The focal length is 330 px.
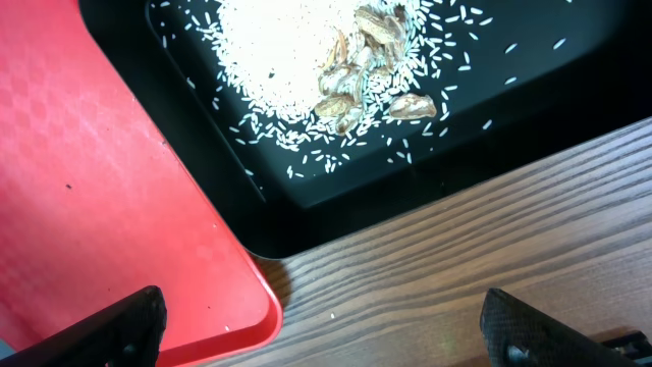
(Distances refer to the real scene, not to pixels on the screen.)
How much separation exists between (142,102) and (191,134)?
0.033 metres

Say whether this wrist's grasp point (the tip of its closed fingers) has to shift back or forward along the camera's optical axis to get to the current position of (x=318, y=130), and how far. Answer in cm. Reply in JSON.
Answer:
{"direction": "forward", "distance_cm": 12.0}

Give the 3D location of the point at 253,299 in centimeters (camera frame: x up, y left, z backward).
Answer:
(-10.0, 6.0, -28.4)

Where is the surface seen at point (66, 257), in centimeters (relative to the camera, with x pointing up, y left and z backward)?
(-6.7, 22.8, -29.1)

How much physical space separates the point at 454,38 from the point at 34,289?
16.41 inches

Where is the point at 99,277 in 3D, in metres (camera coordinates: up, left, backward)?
(-0.086, 0.203, -0.298)

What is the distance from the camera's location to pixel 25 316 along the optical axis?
33.4 cm

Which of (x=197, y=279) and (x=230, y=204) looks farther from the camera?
(x=197, y=279)

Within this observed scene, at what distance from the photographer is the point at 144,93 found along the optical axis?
18.8 cm

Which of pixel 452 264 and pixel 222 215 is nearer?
pixel 222 215

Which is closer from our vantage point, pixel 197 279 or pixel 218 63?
pixel 218 63

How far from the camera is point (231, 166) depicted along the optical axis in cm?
22.6

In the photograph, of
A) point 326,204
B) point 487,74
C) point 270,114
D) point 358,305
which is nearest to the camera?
point 487,74

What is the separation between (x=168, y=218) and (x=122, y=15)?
0.473 ft

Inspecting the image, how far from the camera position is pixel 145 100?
0.188 m

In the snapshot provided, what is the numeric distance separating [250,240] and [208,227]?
0.060 meters

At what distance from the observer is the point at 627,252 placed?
0.228m

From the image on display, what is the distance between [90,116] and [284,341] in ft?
0.797

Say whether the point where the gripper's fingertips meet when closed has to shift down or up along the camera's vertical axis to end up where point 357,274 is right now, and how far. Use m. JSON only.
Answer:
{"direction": "down", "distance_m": 0.038}

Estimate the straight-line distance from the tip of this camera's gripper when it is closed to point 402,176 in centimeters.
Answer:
13.9

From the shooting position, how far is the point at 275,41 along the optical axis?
7.57 inches

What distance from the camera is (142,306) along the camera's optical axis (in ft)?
0.272

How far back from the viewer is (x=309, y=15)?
184 mm

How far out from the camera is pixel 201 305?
29.6cm

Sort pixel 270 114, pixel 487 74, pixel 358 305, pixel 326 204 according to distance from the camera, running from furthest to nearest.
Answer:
pixel 358 305
pixel 326 204
pixel 270 114
pixel 487 74

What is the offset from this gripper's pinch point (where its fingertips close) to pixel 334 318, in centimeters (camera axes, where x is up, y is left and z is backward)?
(-8.3, -1.0, -19.1)

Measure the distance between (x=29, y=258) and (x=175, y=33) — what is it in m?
0.258
